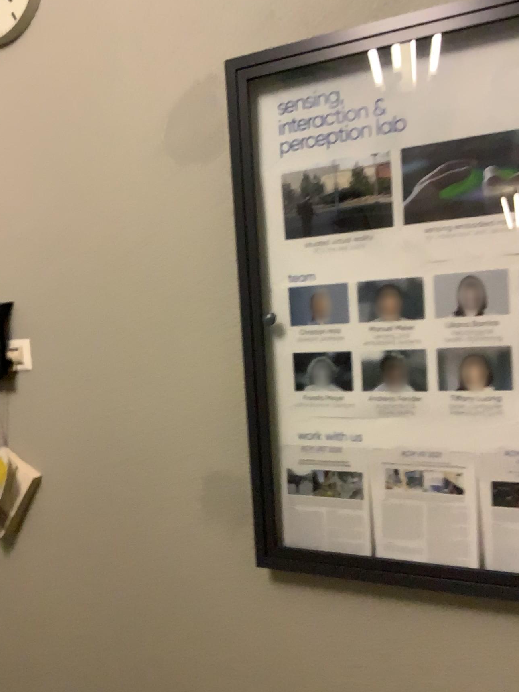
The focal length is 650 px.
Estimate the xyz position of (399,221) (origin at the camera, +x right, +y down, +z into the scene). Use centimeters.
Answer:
(28, -25, 130)

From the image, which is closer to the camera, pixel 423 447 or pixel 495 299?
pixel 495 299

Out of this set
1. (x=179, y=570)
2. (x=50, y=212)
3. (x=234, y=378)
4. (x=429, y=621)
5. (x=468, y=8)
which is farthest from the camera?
(x=50, y=212)

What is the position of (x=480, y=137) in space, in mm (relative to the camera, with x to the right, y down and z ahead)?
(421, -397, 1226)

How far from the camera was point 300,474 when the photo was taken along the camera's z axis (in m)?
1.44

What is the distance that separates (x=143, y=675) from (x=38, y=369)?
87 centimetres

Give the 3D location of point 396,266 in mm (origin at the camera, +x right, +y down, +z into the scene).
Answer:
(280, -162, 1317)

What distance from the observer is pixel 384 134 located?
1.31m

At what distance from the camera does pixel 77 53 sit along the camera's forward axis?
1654mm

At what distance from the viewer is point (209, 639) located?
1.60m

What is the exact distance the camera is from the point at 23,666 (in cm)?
190

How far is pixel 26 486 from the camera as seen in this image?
1.84 meters

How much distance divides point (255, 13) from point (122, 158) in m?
0.46

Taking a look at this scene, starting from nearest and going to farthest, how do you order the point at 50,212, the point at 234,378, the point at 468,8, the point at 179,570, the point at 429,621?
1. the point at 468,8
2. the point at 429,621
3. the point at 234,378
4. the point at 179,570
5. the point at 50,212

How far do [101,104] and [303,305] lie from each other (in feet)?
2.47

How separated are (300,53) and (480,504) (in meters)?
0.98

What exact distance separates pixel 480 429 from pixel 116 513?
96 centimetres

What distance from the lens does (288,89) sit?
4.58 ft

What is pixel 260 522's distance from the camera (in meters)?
1.45

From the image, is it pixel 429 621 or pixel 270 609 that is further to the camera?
pixel 270 609

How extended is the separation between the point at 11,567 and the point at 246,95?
1473 millimetres

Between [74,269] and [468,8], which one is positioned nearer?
[468,8]

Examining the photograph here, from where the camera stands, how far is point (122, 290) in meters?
1.64
